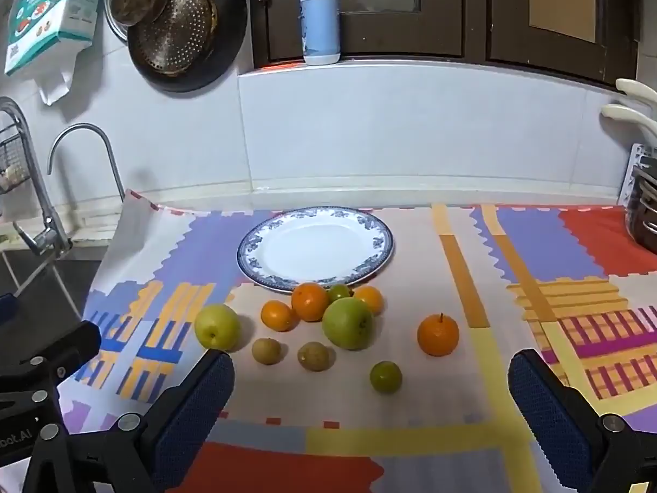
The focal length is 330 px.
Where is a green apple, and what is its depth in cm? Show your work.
Position in the image: (346, 322)
Edges: (324, 314), (373, 331)
Size in the image = √((373 − 324)² + (331 − 314)²) = 52 px
Real size ≈ 4.9 cm
Depth = focal length × real size ÷ size in the image = 330 × 4.9 ÷ 52 = 31.1 cm
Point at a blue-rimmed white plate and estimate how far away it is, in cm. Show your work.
Position in the image: (329, 246)
Edges: (237, 257), (392, 238)
Size in the image = √((392 − 237)² + (257 − 238)²) = 156 px
Real size ≈ 21.7 cm
Depth = focal length × real size ÷ size in the image = 330 × 21.7 ÷ 156 = 45.9 cm
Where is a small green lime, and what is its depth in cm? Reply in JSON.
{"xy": [386, 376], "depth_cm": 26.7}
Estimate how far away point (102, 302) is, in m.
0.367
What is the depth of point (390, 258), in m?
0.448
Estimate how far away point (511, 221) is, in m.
0.526
